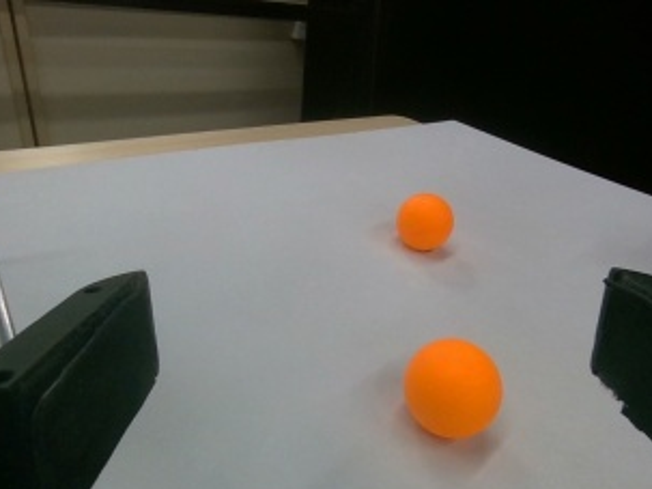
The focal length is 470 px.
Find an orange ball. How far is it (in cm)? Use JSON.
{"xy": [452, 382], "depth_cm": 17.5}
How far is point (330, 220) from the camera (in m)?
0.348
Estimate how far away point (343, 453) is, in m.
0.181
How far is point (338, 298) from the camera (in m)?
0.267
